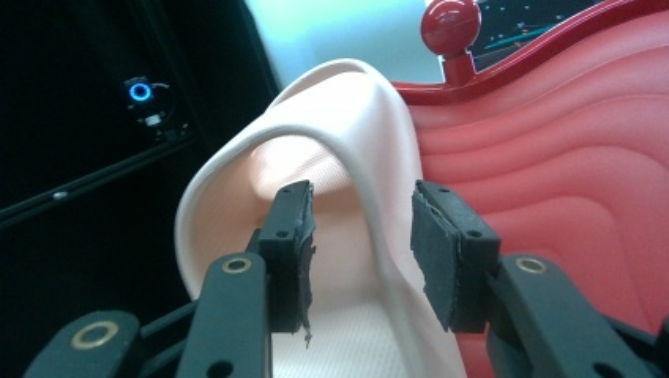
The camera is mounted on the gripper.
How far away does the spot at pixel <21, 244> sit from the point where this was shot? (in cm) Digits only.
83.9

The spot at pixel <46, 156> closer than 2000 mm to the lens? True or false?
true

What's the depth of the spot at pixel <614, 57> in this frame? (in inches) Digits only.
6.5

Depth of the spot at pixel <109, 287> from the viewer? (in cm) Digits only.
103.5

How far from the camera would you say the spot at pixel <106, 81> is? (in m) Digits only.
1.034

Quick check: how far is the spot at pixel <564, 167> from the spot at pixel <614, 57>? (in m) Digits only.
0.065

